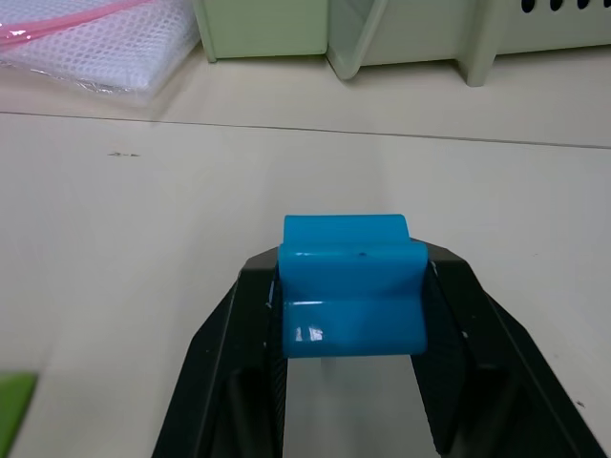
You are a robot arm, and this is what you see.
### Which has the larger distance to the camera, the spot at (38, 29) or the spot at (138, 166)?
spot at (38, 29)

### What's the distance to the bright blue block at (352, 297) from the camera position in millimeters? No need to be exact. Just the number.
77

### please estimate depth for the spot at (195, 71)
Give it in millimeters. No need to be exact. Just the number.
223

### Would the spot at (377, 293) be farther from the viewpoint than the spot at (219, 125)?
no

